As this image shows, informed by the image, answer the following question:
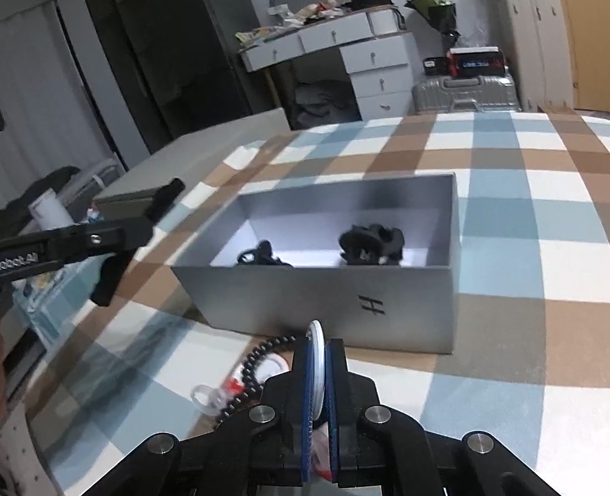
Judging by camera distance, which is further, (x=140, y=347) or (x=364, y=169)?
(x=364, y=169)

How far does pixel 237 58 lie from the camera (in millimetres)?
1798

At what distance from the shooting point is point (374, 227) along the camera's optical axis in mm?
232

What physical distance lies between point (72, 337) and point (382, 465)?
391mm

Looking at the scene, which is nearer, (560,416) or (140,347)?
(560,416)

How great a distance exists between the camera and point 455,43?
134.1cm

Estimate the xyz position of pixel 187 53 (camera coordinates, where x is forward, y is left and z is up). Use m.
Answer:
(1.832, 0.795, 1.301)

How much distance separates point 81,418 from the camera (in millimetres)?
207

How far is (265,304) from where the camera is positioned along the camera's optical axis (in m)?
0.20

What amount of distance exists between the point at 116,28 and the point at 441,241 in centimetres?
295.0

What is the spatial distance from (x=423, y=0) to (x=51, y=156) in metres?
3.29

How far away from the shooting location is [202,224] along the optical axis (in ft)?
1.39

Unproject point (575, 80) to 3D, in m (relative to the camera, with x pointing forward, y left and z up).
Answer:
(1.295, -1.605, 1.043)

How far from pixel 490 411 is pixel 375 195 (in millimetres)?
161

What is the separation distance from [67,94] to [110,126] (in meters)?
0.63

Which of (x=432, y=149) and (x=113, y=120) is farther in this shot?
(x=113, y=120)

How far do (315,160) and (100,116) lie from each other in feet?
10.28

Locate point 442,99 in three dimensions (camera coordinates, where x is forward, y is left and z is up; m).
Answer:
(1.237, -0.584, 0.648)

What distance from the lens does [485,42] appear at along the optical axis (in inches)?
48.55

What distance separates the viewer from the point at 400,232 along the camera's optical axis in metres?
0.23

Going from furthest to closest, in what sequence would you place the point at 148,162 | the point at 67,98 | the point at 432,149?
1. the point at 67,98
2. the point at 148,162
3. the point at 432,149

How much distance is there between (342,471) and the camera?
0.06 metres

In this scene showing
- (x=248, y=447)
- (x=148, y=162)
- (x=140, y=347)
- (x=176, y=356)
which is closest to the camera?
(x=248, y=447)
